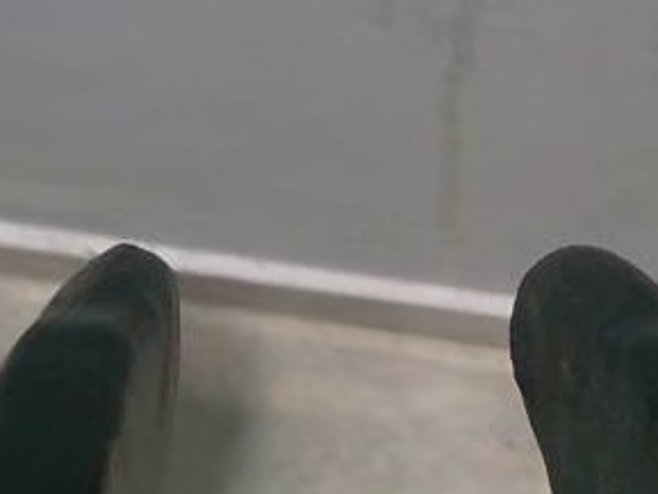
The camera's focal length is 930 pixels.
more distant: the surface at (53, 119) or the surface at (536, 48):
the surface at (53, 119)
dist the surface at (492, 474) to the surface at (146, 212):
0.319 metres
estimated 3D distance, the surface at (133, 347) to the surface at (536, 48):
0.291 metres
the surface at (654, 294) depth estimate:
0.089 metres
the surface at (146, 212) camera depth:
0.575 metres
